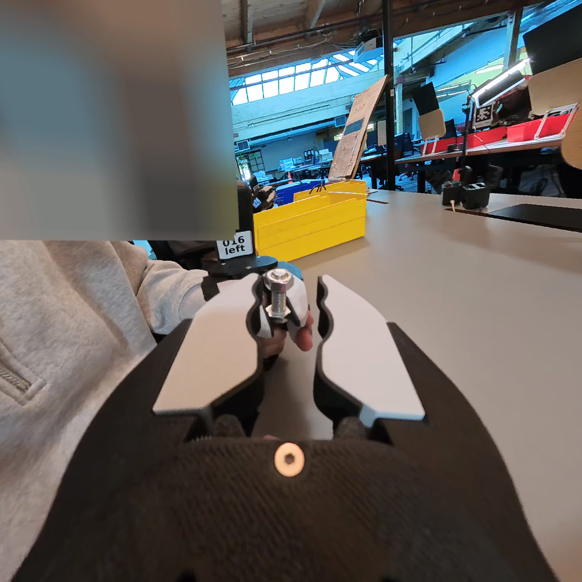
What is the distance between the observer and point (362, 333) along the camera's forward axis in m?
0.09

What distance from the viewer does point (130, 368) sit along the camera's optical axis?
0.962ft

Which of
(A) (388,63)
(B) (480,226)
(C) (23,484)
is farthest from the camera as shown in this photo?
(A) (388,63)

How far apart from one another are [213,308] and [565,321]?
1.163 ft

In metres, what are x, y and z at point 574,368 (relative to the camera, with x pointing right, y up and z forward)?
(0.243, -0.067, 0.209)

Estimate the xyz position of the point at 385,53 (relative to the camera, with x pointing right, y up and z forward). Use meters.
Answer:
(0.514, 1.294, 1.329)

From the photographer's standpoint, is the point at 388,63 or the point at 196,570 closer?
the point at 196,570

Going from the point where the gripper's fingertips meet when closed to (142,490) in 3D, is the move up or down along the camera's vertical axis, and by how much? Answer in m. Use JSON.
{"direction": "down", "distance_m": 0.044}

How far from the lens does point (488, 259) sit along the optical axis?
1.314 ft

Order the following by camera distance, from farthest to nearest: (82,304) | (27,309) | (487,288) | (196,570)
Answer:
(487,288)
(82,304)
(27,309)
(196,570)

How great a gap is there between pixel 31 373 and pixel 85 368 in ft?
0.16

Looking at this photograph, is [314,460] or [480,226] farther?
[480,226]

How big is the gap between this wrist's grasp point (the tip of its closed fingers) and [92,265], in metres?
0.27

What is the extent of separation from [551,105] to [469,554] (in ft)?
7.85

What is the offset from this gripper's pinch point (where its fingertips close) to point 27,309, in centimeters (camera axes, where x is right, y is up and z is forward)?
(-20.9, -2.2, 4.8)

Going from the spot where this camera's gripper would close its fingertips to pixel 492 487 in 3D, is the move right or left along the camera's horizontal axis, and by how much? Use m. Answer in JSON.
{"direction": "right", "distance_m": 0.042}

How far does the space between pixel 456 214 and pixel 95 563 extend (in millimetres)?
794

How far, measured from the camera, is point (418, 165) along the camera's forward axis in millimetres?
2707

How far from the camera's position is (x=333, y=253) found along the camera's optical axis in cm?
58.3

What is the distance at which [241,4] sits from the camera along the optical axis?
3921 mm

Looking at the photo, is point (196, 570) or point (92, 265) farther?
point (92, 265)

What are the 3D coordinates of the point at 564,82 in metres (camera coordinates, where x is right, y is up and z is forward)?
(1.517, 1.157, 1.356)

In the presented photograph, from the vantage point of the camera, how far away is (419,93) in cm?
227.9

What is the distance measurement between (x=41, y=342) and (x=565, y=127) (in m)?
2.39

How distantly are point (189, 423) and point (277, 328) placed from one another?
0.20 metres

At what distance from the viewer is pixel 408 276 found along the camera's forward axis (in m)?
0.41

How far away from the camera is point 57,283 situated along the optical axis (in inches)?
9.04
